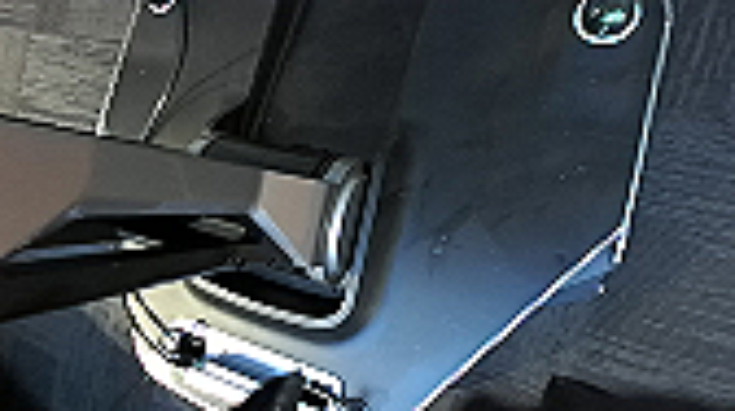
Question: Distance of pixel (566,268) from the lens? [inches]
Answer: 13.8

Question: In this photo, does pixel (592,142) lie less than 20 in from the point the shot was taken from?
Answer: yep

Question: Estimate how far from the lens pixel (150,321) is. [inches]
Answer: 18.3

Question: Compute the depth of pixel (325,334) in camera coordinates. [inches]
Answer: 16.0

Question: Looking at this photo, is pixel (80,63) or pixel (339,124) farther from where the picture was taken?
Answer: pixel (80,63)

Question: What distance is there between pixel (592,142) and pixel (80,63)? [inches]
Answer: 42.6

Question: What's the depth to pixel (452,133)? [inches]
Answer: 15.5

